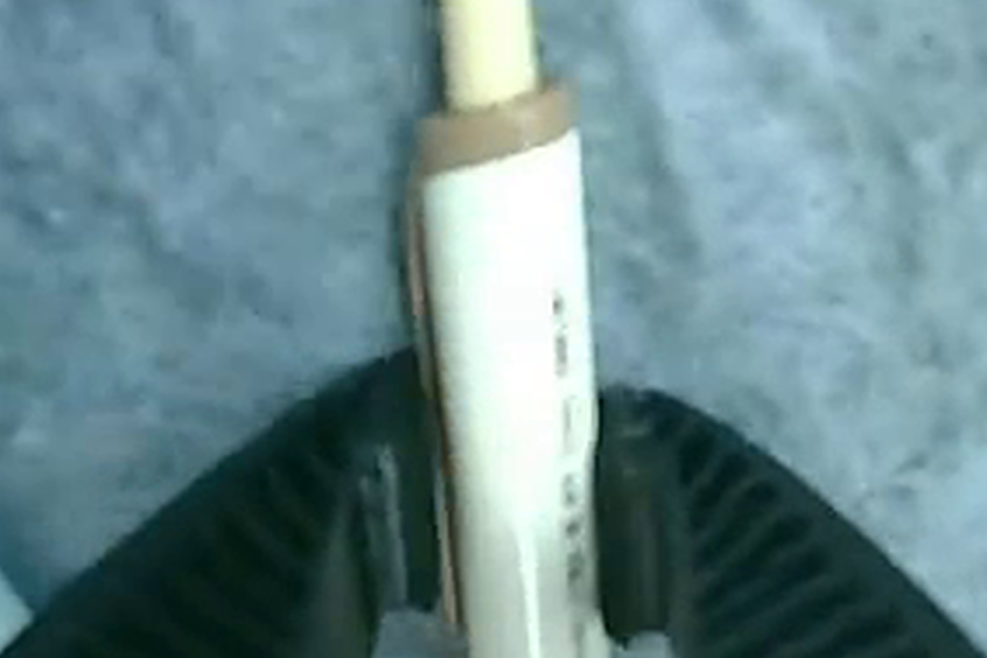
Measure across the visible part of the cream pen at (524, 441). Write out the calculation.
Actual size ≈ 1.2 cm
Edges: (434, 447), (595, 437)
Size in pixels = sqrt((595 - 434)^2 + (447 - 437)^2) = 161 px
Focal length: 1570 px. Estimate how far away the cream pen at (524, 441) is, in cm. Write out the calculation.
Distance from the camera = focal length * actual size / size in pixels = 1570 * 1.2 / 161 = 11.7 cm
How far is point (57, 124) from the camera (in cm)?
11.0
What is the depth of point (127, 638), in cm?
9.3
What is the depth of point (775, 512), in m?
0.105
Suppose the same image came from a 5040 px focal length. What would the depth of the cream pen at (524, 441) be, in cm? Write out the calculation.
Distance from the camera = focal length * actual size / size in pixels = 5040 * 1.2 / 161 = 37.6 cm
